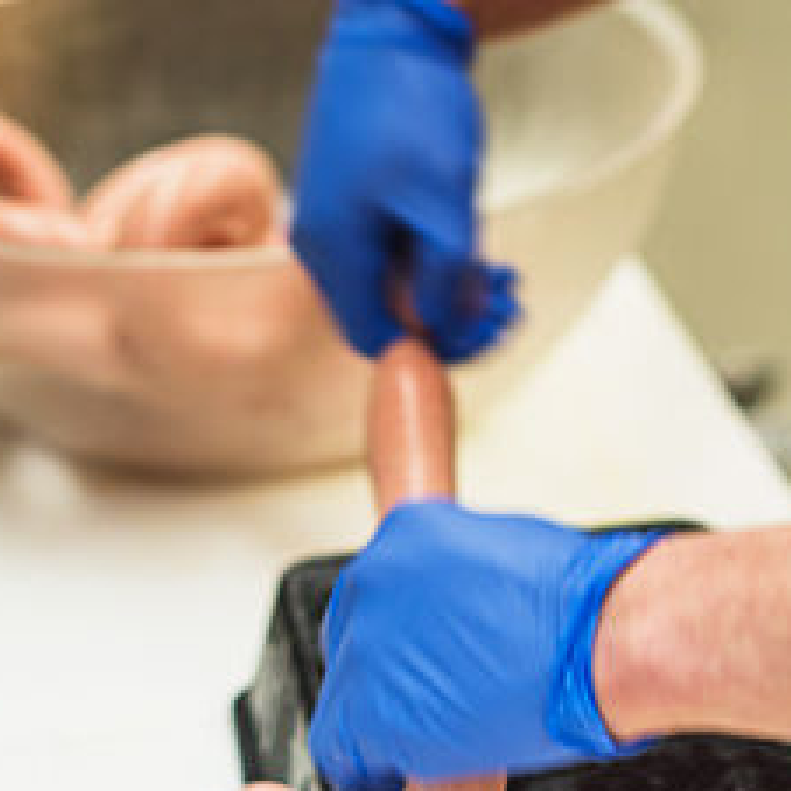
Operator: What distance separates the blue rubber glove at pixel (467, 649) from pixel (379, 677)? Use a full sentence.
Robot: distance from the blue rubber glove at pixel (467, 649) to pixel (379, 677) is roughly 0.041 m
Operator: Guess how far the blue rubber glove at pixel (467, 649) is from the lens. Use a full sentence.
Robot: The blue rubber glove at pixel (467, 649) has a depth from the camera of 0.876 m.
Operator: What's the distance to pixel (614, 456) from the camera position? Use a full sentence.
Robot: Seen from the camera, pixel (614, 456) lies at a depth of 1.328 m.
